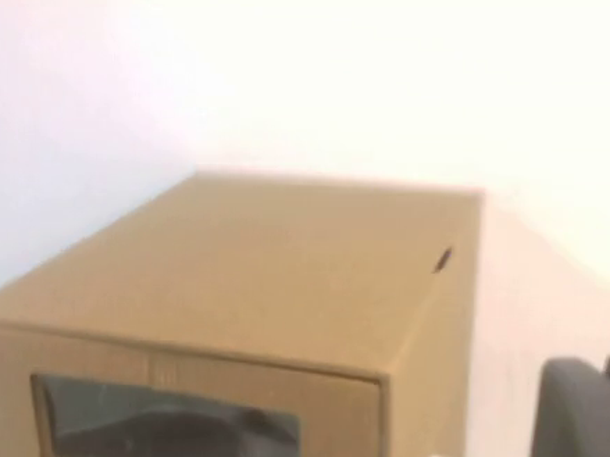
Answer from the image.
| depth order the spot at pixel x=437, y=243 vs the spot at pixel x=270, y=206 - farther | spot at pixel x=270, y=206 |
| the spot at pixel x=250, y=0 distance to camera (m) | 0.749 |
| depth to the spot at pixel x=199, y=89 (m) | 0.793 |
| line length the spot at pixel x=250, y=0 to the spot at pixel x=199, y=89 (m) | 0.097 |
